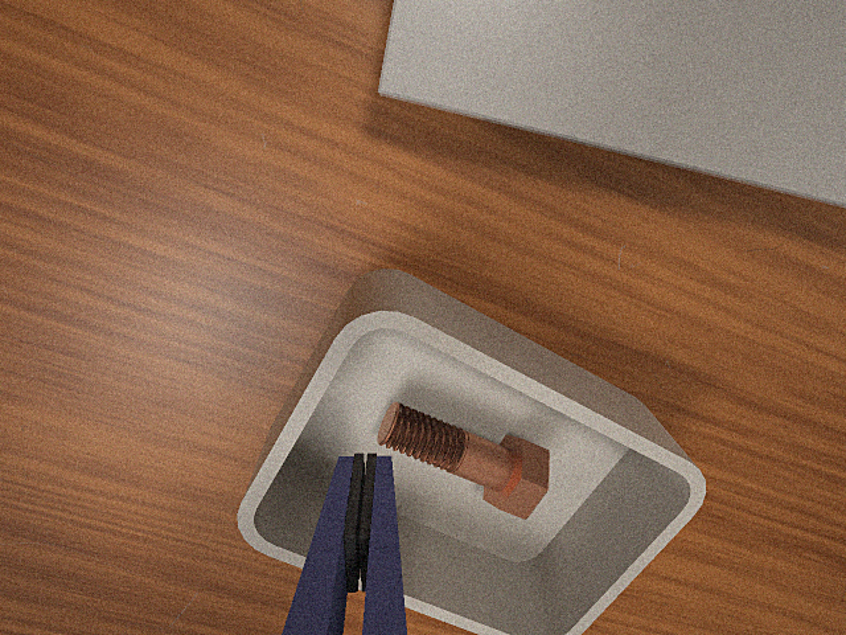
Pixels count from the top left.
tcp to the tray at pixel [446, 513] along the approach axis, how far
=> Approximately 9.1 cm
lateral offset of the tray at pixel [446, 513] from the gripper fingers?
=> 2.9 cm to the right
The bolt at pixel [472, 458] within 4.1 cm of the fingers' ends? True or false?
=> False
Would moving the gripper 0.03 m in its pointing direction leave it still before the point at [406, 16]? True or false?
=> True
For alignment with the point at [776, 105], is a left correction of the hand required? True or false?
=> False
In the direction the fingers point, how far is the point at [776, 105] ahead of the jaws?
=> Approximately 5.6 cm
